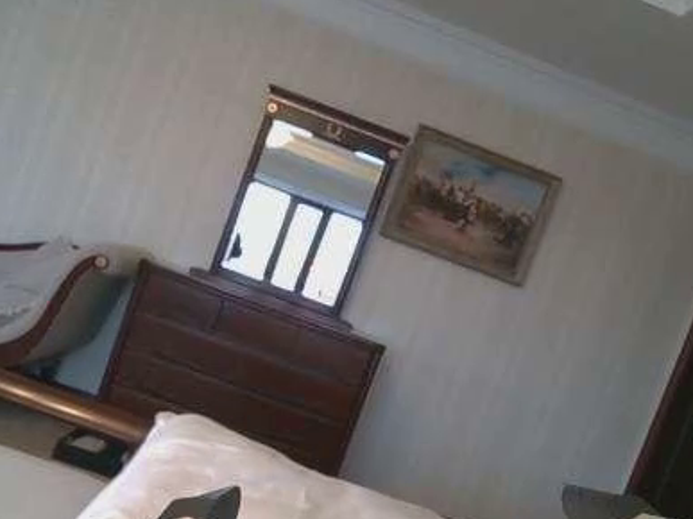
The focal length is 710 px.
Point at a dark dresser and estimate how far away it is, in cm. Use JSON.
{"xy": [283, 374], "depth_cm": 322.8}
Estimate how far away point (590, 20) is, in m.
3.008
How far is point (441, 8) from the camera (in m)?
3.380
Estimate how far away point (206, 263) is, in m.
3.617
